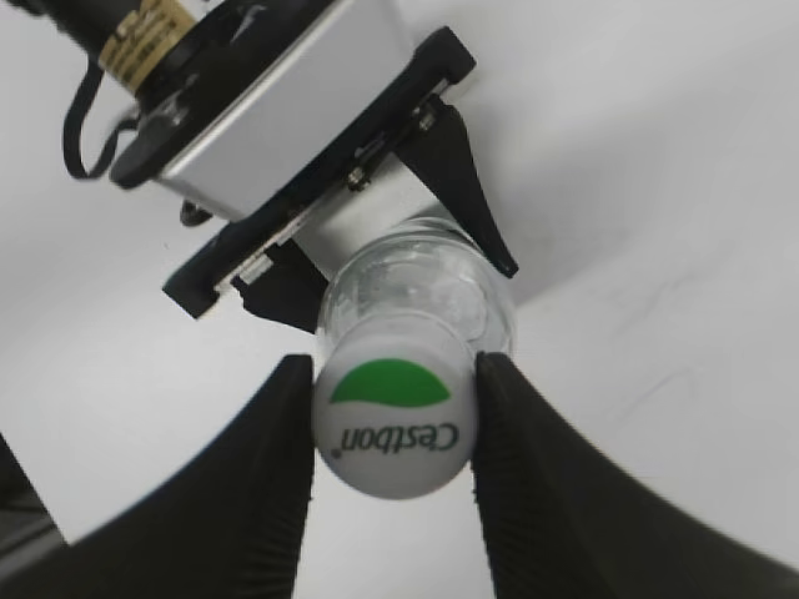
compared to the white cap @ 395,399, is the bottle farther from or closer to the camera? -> Farther.
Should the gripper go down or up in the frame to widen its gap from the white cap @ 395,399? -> Down.
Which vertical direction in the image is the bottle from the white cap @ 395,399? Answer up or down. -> Up.
